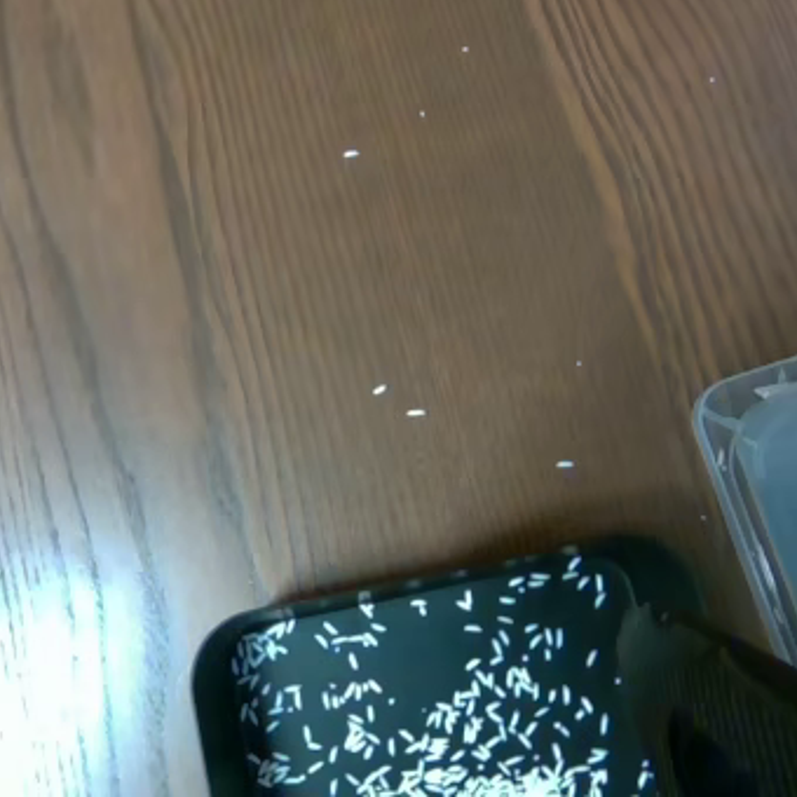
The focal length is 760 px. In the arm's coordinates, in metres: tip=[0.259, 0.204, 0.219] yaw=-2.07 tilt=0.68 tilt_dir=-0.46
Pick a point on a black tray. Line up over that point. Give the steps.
Black tray: pixel (284, 741)
Spot straight below the gripper: (298, 575)
Gap right in the picture ≈ -0.005 m
Gap up in the picture ≈ -0.066 m
Picture right, in the arm's axes = (cos(yaw), sin(yaw)) = (cos(-2.07), sin(-2.07)) = (-0.479, -0.878)
Picture up, in the arm's axes = (-sin(yaw), cos(yaw)) = (0.878, -0.479)
Move = gap right * picture right + gap up * picture up = -0.005 * (-0.479, -0.878) + (-0.066) * (0.878, -0.479) = (-0.056, 0.036) m
Goal = tip + move = (0.259, 0.204) + (-0.056, 0.036) = (0.203, 0.240) m
Distance to move = sqrt((-0.056)^2 + 0.036^2) = 0.067 m
Lined up before the move (within 0.02 m)? 0.067 >= 0.02, so no
